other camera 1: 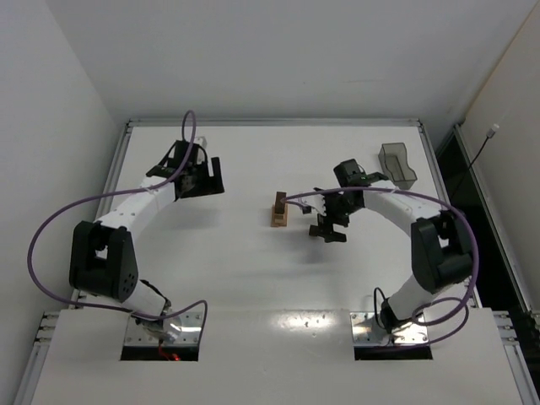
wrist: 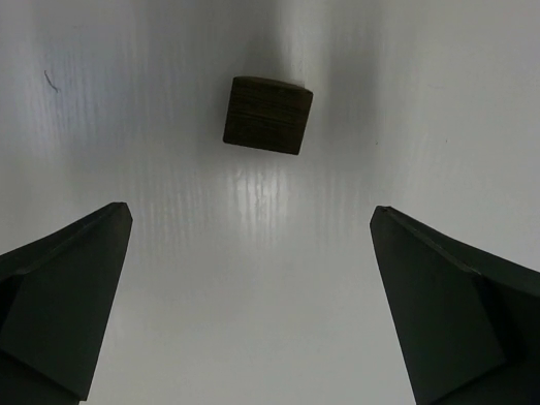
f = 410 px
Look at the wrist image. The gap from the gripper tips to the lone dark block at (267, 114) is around 2 in.
